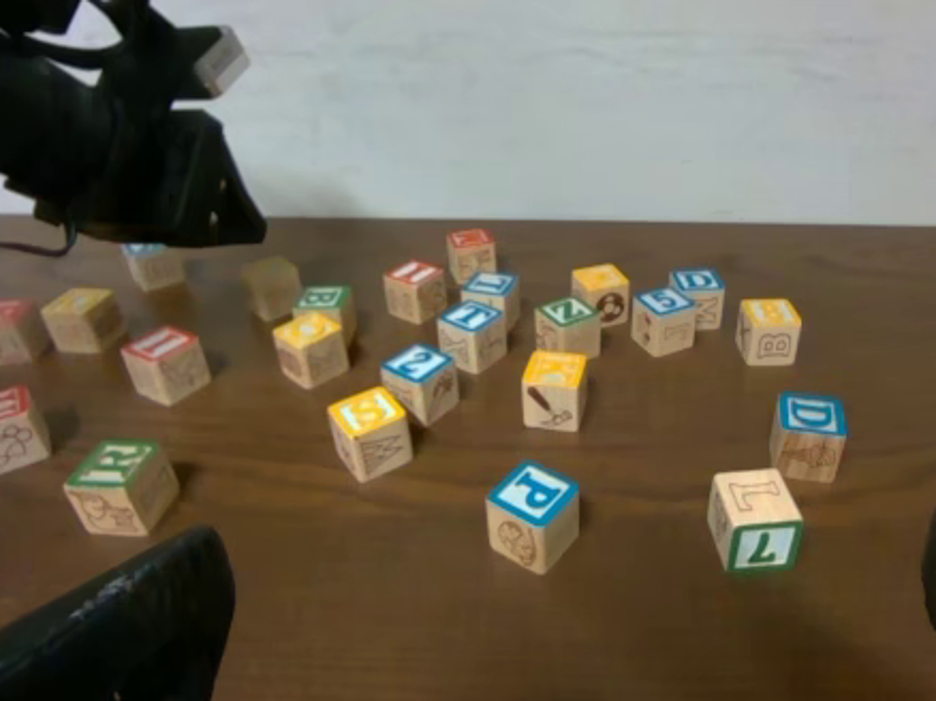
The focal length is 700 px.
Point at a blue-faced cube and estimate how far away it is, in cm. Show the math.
Location: (533, 501)
Opposite edges: (508, 556), (558, 473)
Size in the image = sqrt((558 - 508)**2 + (556 - 473)**2) = 97 px
Real size ~ 4.0 cm
Distance from the camera = focal length * real size / size in the image = 700 * 4.0 / 97 = 28.9 cm
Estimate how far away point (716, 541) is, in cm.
30.1
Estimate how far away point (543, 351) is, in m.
0.42
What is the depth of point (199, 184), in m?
0.36
